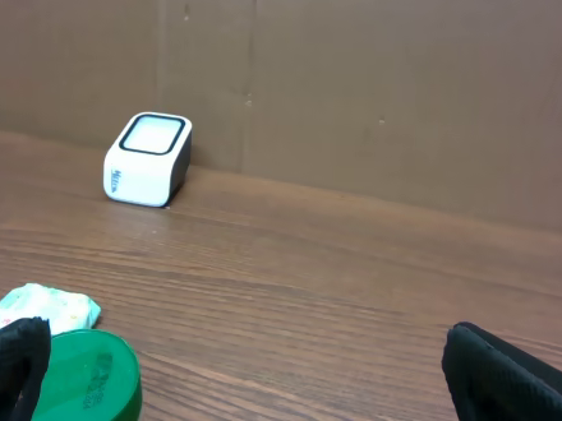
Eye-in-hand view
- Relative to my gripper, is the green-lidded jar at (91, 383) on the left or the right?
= left
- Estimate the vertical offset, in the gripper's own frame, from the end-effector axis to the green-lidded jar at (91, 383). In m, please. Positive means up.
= -0.096
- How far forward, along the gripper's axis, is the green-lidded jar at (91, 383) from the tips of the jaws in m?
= 0.069
